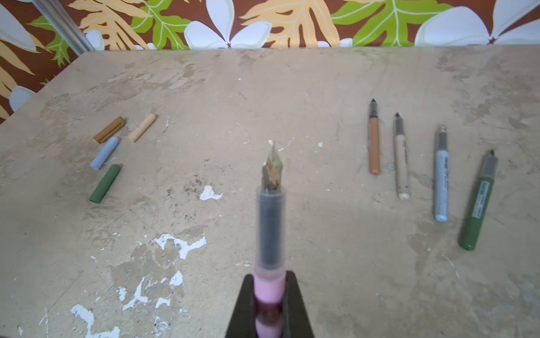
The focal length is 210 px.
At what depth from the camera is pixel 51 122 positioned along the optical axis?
1.372 feet

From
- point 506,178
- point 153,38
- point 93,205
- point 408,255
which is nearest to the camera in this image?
point 408,255

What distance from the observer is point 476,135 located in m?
0.26

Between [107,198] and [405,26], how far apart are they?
563mm

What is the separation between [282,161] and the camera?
0.28 meters

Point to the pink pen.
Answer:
(270, 228)

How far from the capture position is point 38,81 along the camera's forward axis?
1.749ft

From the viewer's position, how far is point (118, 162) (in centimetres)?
33.0

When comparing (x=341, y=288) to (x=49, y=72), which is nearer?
(x=341, y=288)

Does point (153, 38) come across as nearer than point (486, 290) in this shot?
No

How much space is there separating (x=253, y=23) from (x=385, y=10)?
0.25 m

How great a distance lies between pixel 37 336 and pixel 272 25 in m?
0.56

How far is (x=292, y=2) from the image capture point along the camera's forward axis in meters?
0.40

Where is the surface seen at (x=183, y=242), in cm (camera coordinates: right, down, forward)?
(-10.3, 8.2, 24.5)

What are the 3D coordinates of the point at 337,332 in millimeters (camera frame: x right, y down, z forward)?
(59, 133, 184)

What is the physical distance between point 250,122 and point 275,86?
88 mm

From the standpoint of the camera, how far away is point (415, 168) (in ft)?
0.83

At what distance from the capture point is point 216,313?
0.20 metres
